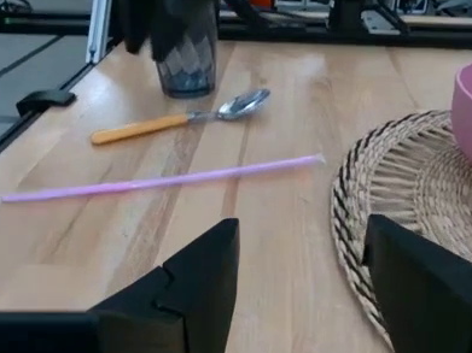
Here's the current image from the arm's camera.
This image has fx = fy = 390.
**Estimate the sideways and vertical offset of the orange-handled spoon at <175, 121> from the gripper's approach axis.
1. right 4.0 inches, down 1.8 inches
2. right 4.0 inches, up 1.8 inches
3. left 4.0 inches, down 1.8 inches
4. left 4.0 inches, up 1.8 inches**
3.

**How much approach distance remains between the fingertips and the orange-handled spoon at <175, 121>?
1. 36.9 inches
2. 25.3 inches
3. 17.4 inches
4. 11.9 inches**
4.

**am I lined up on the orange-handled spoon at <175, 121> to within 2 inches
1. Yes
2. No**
2.

